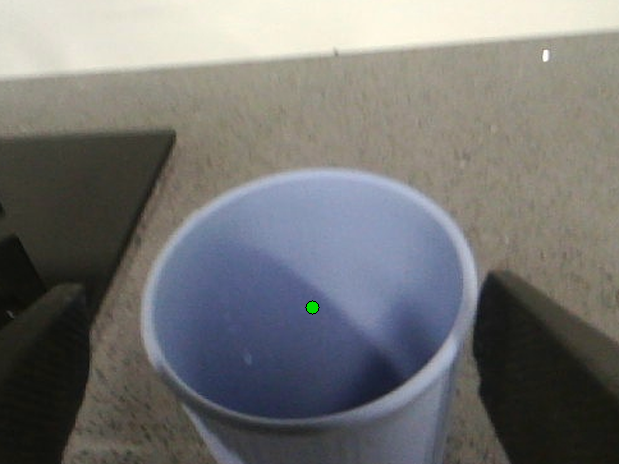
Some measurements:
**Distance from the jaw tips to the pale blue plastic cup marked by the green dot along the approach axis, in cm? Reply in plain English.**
7.5 cm in the pointing direction.

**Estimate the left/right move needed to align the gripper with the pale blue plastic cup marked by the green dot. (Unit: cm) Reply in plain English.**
Something like 0.9 cm right.

